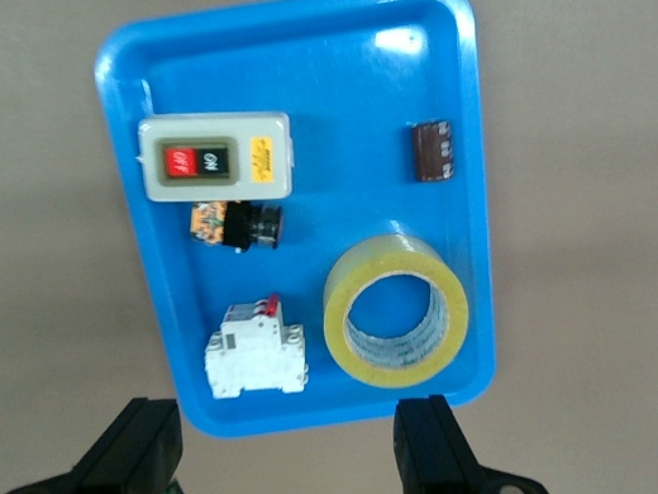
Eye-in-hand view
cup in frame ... no
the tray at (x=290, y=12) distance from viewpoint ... 33.0 cm
